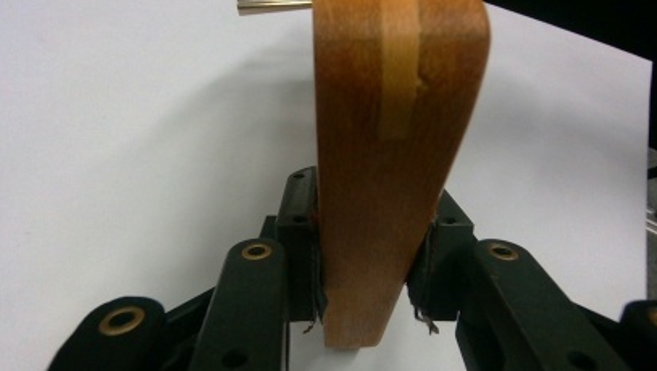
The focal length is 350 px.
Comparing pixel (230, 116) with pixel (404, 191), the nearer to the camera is pixel (404, 191).
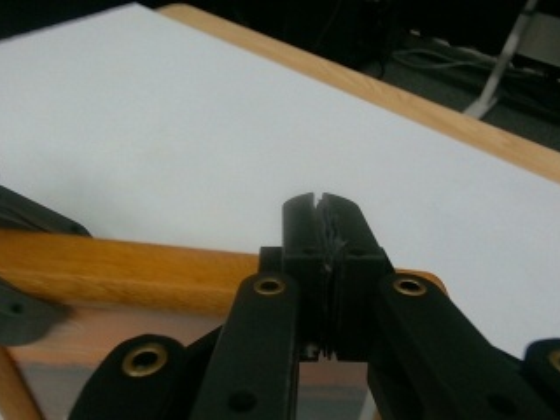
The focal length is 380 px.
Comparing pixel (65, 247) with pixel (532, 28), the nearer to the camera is pixel (65, 247).
